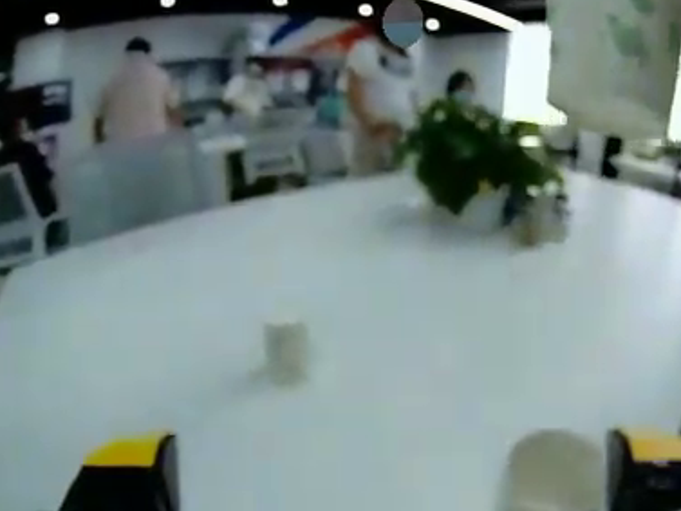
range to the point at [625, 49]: 0.086 meters
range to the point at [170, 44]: 4.027 meters
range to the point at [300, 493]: 0.285 meters
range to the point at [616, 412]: 0.319 meters
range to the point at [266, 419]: 0.370 meters
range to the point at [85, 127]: 2.512 meters
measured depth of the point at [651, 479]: 0.055 meters
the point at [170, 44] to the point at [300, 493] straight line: 5.207 meters
